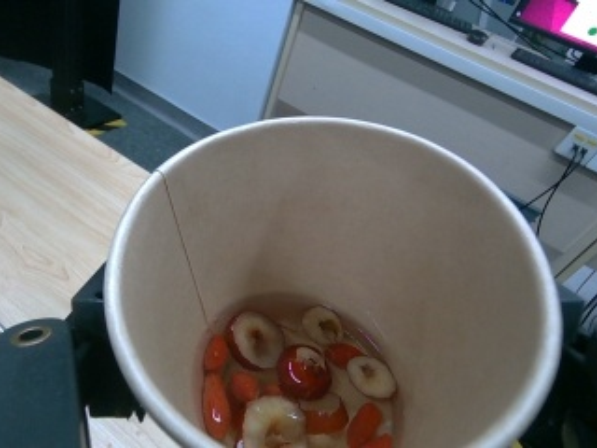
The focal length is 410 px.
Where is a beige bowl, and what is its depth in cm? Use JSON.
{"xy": [323, 210], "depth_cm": 12.0}
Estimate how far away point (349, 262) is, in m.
0.13
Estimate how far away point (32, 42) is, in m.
1.54
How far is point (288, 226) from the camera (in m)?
0.12
